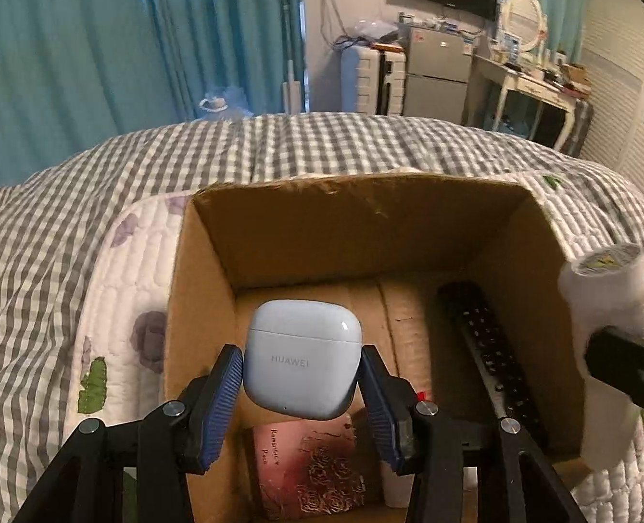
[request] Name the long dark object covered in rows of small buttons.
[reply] A remote control
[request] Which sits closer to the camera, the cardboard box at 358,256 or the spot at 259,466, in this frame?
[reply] The spot at 259,466.
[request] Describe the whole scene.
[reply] A two-jawed gripper holds a small, pale rounded case above an open container on a bed with checkered and quilted covers. Inside the container are a remote control and a reddish printed packet, among other things. Behind the bed are teal curtains, a suitcase, a small fridge and a white vanity table with a mirror.
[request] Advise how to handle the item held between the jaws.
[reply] Keep a gentle, steady grip on its sides and lower it before letting go, so its smooth shell isn't scratched or dropped.
